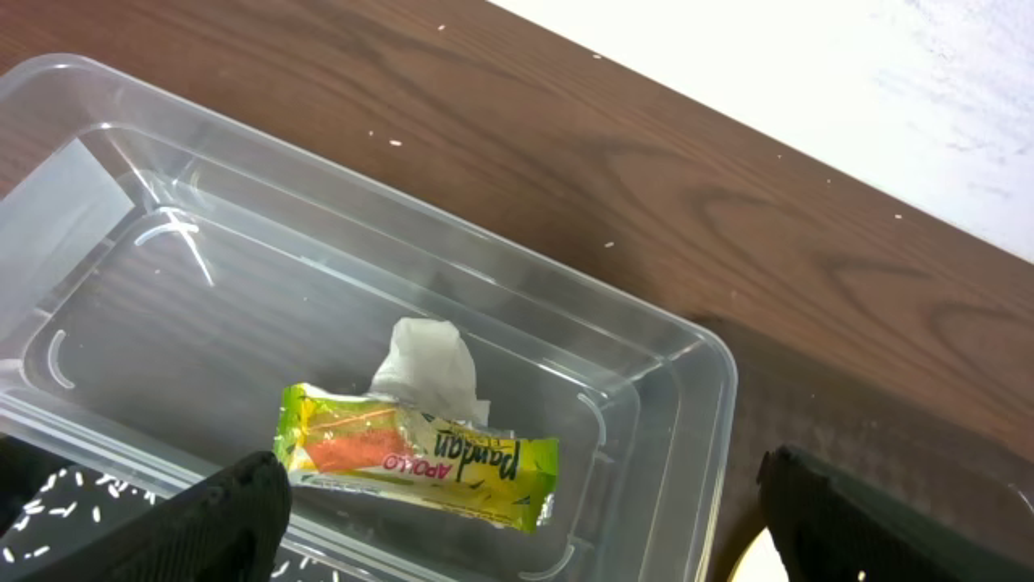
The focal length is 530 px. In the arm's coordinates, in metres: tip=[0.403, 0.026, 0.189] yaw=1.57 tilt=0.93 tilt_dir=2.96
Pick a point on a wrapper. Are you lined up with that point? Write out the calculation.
Wrapper: at (357, 443)
Spot straight below the gripper: (426, 519)
Offset right in the image ≈ -0.037 m
Offset up in the image ≈ 0.031 m
Image right, in the arm's axes = (cos(yaw), sin(yaw)) = (cos(1.57), sin(1.57)) = (0.001, 1.000)
Image up, in the arm's axes = (-sin(yaw), cos(yaw)) = (-1.000, 0.001)
Move = offset right × image right + offset up × image up = -0.037 × (0.001, 1.000) + 0.031 × (-1.000, 0.001) = (-0.031, -0.037) m
New position = tip + move = (0.403, 0.026) + (-0.031, -0.037) = (0.372, -0.011) m
Distance to move = √((-0.031)² + (-0.037)²) = 0.048 m
Lined up (within 0.02 m)? 0.048 ≥ 0.02, so no
